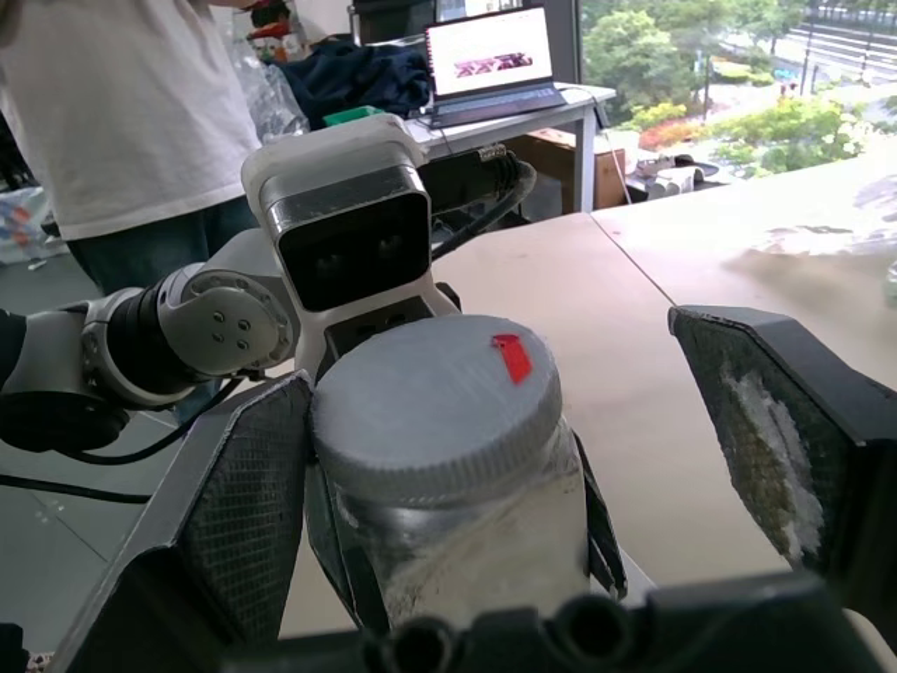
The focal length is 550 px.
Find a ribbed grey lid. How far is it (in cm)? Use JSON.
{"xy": [422, 419], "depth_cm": 9.5}
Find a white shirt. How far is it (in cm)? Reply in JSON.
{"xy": [122, 104], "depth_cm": 93.0}
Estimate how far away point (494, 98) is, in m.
1.32
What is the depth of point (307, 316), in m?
0.16
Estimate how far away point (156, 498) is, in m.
0.06
